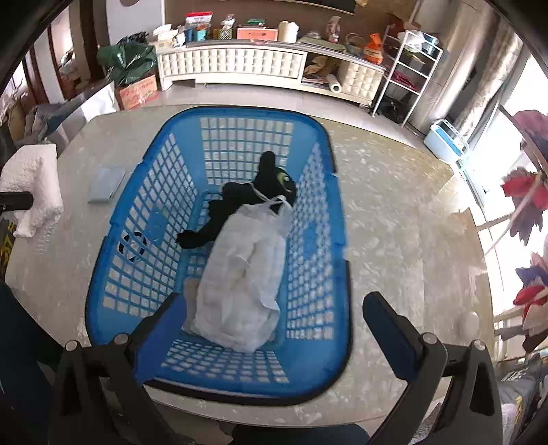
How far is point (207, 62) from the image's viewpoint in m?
1.09

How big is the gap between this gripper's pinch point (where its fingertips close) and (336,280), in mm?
42

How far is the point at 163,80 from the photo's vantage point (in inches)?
45.97

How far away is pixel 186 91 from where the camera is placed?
124.9cm

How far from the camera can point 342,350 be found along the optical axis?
113 millimetres

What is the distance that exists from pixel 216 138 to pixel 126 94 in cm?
154.9

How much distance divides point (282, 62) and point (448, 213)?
144.2 cm

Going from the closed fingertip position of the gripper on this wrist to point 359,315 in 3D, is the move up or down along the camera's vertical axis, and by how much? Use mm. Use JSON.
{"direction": "down", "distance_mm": 65}

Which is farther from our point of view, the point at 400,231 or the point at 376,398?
the point at 400,231

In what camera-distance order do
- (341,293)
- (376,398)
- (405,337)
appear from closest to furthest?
(405,337)
(341,293)
(376,398)

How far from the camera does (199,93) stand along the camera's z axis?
1230mm

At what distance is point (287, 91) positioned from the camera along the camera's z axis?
1334 mm

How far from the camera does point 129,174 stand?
11.78 inches

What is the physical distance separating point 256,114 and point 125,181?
0.26m

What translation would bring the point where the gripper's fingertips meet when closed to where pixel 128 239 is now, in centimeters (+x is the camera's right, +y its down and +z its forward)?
(-11.4, -3.2, 0.4)

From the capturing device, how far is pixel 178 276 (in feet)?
0.72

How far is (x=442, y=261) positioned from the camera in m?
0.28

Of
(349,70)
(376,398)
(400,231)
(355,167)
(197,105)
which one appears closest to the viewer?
(376,398)

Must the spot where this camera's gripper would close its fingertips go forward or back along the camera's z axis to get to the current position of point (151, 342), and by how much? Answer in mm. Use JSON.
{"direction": "back", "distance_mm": 65}

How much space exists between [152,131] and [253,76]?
127.4 centimetres

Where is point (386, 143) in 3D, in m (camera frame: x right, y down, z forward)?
(0.272, -0.220, 0.422)

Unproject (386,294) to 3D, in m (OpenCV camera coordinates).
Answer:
(0.153, 0.083, 0.248)

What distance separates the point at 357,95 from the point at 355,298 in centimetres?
165.6

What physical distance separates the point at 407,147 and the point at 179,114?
529 millimetres

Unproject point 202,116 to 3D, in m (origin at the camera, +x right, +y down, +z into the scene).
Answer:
(-0.081, -0.132, 0.197)

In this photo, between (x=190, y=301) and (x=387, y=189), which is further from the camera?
(x=387, y=189)

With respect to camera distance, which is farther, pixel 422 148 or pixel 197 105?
pixel 422 148
